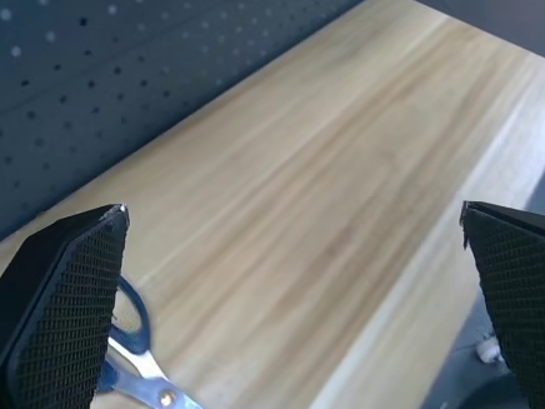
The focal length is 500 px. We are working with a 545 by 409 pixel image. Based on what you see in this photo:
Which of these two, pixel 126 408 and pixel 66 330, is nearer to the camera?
pixel 66 330

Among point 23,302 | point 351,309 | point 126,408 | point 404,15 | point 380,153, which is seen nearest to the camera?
point 23,302

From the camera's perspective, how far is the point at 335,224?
0.401 meters

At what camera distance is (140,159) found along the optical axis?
16.35 inches

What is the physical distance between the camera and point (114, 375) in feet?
0.993

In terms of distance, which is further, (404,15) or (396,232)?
(404,15)

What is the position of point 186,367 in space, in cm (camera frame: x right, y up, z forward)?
(-5.4, -10.1, 31.5)

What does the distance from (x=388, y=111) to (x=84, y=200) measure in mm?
301

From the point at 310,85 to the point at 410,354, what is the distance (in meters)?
0.286

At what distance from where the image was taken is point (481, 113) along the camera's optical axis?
518 mm

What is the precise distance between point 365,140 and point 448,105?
0.118 m

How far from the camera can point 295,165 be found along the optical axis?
43.5cm

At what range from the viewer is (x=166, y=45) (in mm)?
378

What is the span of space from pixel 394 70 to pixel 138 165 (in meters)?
0.307

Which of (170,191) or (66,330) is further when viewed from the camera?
(170,191)

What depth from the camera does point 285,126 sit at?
46.6 cm

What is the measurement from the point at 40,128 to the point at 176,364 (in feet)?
0.584

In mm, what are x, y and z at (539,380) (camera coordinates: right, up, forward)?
(42, -28, 81)

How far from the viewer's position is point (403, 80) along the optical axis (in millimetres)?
539

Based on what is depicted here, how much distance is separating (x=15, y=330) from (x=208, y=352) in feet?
0.893

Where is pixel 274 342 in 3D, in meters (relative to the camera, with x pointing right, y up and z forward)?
(0.001, -0.090, 0.333)

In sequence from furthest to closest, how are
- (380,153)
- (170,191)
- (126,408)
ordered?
1. (380,153)
2. (170,191)
3. (126,408)

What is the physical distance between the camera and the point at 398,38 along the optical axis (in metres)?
0.594
